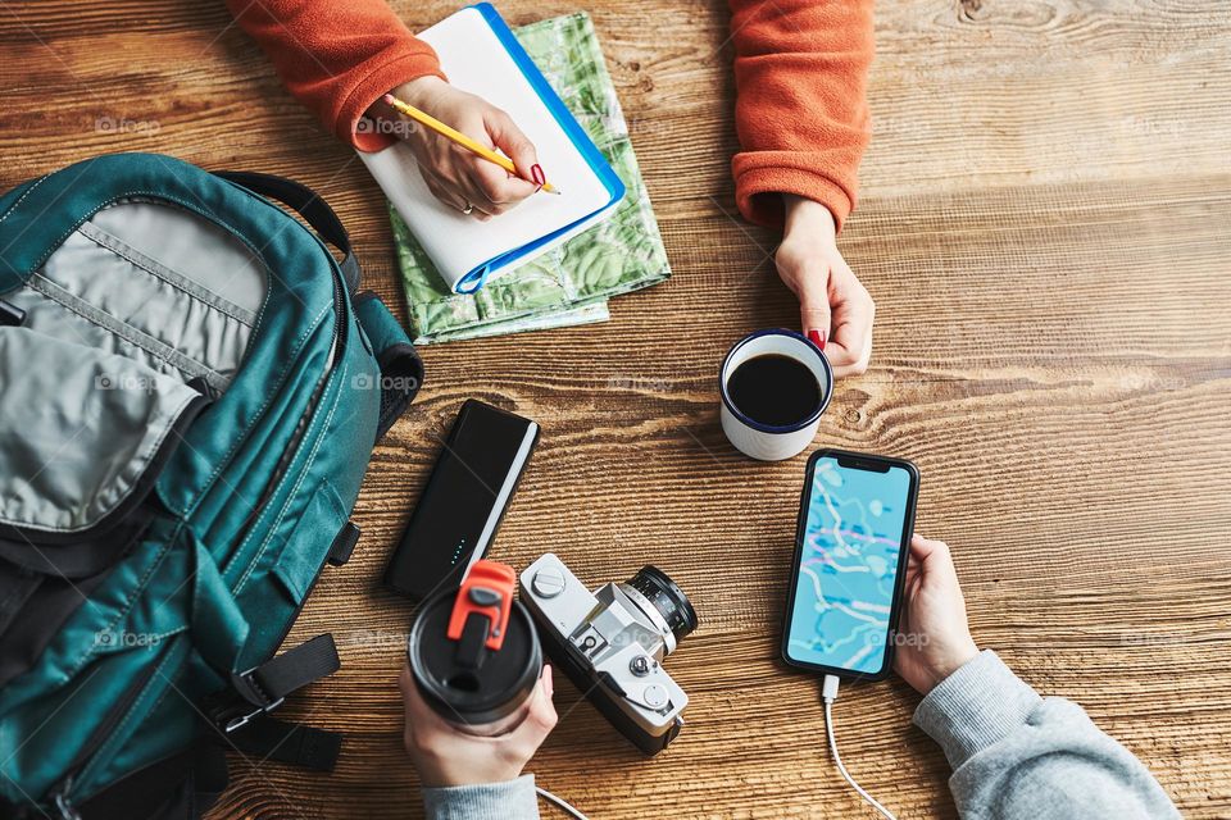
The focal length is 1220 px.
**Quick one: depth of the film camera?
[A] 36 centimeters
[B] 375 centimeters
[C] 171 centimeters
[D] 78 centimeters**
D

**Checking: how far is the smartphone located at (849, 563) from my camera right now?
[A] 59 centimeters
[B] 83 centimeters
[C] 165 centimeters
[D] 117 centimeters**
B

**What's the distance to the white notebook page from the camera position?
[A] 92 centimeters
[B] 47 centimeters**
A

